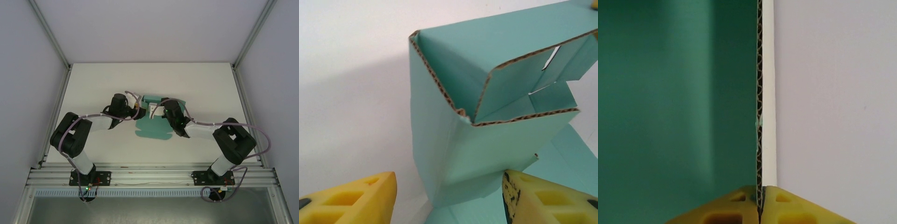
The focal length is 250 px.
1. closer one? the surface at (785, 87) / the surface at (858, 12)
The surface at (858, 12)
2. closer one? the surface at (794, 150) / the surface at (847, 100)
The surface at (847, 100)
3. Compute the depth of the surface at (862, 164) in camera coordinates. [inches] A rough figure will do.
Around 18 inches
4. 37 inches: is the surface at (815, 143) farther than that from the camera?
Nope
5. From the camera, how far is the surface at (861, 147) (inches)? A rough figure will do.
Around 18 inches
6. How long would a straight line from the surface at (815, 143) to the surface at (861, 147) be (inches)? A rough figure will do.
Around 3 inches
